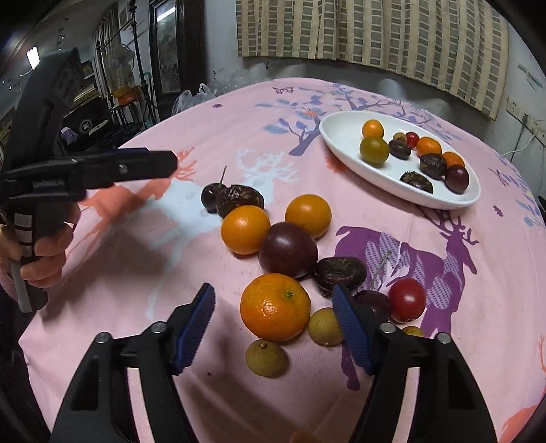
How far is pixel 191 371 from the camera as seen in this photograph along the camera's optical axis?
10.7 centimetres

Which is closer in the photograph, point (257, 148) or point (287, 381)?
point (287, 381)

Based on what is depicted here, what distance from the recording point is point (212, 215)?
0.20 m

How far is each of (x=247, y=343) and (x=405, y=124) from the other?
0.42m

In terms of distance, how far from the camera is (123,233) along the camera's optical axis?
0.19m

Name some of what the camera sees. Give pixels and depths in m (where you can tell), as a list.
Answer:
- white oval plate (341, 143)
- dark purple fruit (288, 249): 0.131 m
- red tomato (408, 300): 0.113 m
- mandarin (275, 307): 0.109 m

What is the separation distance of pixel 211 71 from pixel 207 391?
1.78 m

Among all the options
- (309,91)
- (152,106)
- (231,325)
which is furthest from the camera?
(152,106)

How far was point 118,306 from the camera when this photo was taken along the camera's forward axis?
133mm

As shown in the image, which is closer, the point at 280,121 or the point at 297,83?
the point at 280,121

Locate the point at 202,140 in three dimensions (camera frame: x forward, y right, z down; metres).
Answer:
(0.303, -0.116, -0.147)

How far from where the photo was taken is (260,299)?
0.11 metres

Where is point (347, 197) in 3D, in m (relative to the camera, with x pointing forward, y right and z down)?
(0.205, 0.075, -0.035)

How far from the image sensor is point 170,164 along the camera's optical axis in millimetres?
118

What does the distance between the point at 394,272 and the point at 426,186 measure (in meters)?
0.11

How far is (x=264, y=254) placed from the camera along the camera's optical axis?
0.453ft

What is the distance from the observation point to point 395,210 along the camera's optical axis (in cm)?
19.1
